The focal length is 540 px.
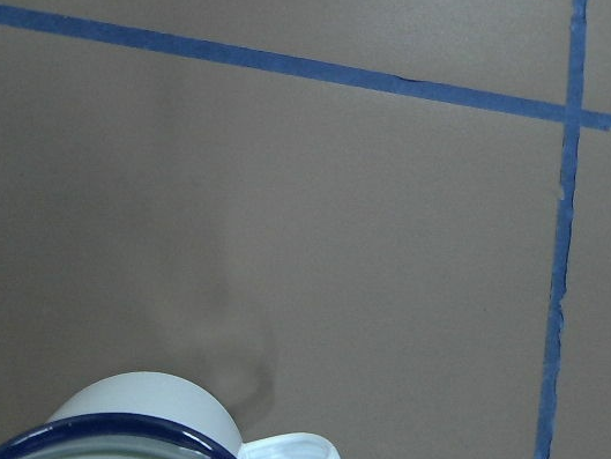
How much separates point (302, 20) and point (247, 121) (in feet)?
0.20

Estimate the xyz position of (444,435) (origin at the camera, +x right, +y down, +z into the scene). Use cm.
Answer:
(7.0, 10.4, 27.3)

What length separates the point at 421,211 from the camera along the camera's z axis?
278 millimetres

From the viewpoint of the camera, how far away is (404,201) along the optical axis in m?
0.28

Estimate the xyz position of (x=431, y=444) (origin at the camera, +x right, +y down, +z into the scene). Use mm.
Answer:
(63, 108, 272)

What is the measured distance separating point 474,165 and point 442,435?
0.14 meters

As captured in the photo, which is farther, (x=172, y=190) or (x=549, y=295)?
(x=549, y=295)

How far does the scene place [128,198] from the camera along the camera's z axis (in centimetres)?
25.2

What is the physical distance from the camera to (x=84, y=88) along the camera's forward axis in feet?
0.82

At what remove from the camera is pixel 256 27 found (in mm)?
268

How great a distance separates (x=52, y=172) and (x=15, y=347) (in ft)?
0.27

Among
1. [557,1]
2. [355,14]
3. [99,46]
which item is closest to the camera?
[99,46]

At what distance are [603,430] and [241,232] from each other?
0.711ft

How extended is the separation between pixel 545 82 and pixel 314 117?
0.13 meters

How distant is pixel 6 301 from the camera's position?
24.0cm

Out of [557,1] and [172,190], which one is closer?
[172,190]

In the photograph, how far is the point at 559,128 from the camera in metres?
0.29

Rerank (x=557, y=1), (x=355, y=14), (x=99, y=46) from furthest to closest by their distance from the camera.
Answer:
(x=557, y=1) > (x=355, y=14) > (x=99, y=46)

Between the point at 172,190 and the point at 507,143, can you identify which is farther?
the point at 507,143

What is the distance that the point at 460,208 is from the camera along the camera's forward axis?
282 millimetres

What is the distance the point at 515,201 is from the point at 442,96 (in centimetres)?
6.7

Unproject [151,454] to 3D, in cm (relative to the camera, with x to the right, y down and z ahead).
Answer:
(-4.4, 6.4, 15.0)

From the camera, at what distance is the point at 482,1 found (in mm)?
290
